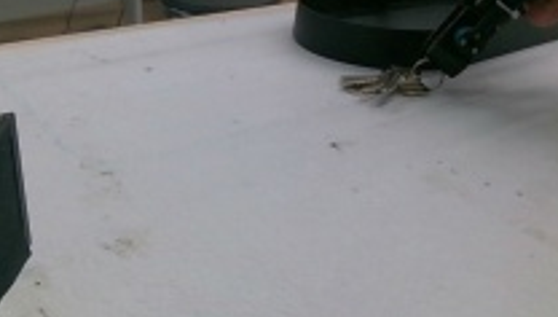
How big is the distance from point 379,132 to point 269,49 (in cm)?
16.7

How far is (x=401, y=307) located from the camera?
0.672 ft

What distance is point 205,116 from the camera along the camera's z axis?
338mm

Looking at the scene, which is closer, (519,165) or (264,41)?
(519,165)

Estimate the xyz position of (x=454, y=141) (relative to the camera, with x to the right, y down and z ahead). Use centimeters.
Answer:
(9.8, -1.0, 33.4)

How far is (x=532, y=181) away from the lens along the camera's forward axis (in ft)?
0.971

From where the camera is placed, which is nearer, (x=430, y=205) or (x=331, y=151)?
(x=430, y=205)

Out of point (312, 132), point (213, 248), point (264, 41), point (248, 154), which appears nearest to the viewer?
point (213, 248)

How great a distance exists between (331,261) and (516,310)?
0.212 ft

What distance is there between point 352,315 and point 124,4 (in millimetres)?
1823

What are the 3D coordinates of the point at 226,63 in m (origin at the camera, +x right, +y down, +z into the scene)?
(-0.040, -0.072, 0.431)

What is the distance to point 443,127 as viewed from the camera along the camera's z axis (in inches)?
13.86

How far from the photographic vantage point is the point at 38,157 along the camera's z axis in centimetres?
27.8

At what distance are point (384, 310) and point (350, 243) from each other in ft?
0.126

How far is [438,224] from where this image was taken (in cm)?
25.3

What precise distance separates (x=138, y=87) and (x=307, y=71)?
0.410ft

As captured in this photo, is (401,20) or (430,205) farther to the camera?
(401,20)

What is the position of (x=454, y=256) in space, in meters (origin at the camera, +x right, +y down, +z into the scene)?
(0.068, 0.038, 0.234)

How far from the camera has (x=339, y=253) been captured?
0.229 metres

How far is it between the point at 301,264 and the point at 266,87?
0.194 m

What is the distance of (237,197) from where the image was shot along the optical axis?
0.261 m

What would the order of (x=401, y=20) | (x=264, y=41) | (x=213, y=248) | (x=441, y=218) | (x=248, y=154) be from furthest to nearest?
(x=401, y=20) → (x=264, y=41) → (x=248, y=154) → (x=441, y=218) → (x=213, y=248)

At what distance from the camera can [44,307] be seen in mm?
188
